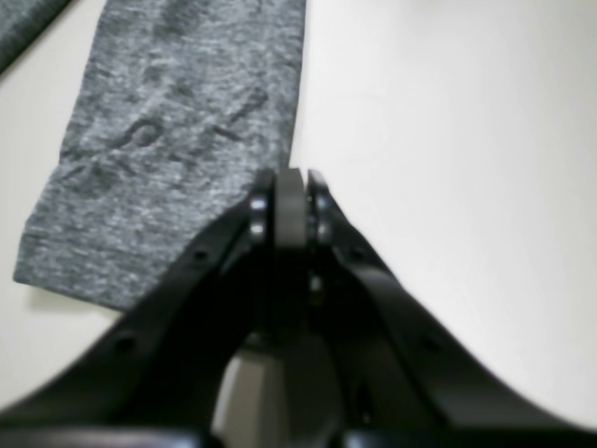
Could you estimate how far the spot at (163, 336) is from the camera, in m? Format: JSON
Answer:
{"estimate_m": 0.063}
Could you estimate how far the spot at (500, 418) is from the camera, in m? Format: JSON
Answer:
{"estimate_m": 0.051}
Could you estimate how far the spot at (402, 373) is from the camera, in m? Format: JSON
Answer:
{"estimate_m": 0.061}
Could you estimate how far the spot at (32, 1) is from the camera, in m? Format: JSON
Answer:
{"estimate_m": 0.172}
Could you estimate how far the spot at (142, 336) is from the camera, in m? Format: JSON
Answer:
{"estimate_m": 0.062}
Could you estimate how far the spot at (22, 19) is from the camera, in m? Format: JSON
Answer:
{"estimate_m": 0.173}
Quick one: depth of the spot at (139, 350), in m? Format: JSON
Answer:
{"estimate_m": 0.060}
